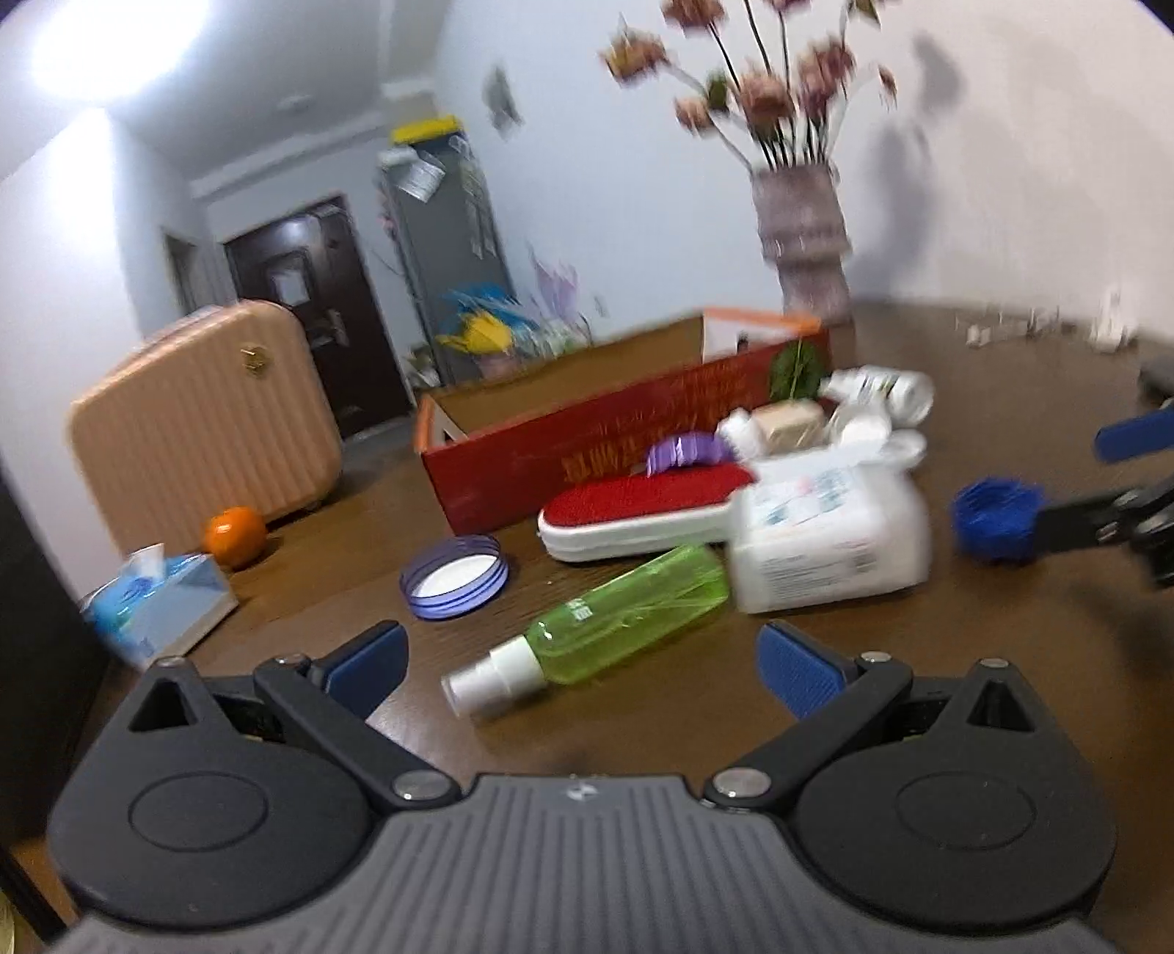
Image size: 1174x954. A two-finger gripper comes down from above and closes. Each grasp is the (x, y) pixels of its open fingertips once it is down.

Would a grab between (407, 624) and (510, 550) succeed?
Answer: Yes

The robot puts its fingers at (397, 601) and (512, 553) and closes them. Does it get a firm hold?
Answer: Yes

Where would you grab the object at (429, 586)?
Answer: [[391, 607], [519, 550]]

